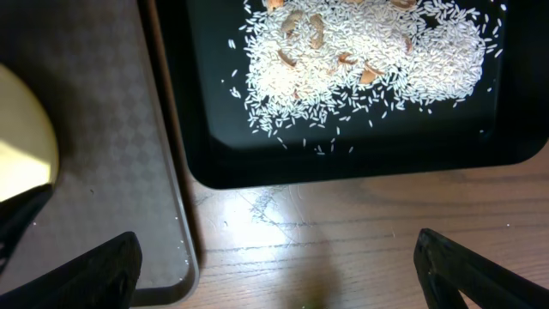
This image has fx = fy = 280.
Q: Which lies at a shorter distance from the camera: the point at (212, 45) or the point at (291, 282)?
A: The point at (212, 45)
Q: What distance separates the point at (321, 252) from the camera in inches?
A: 11.2 inches
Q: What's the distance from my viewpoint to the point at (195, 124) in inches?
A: 9.3 inches
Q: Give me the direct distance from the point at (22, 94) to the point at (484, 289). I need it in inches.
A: 13.4 inches
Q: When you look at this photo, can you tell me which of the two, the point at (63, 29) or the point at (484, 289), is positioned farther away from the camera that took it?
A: The point at (63, 29)
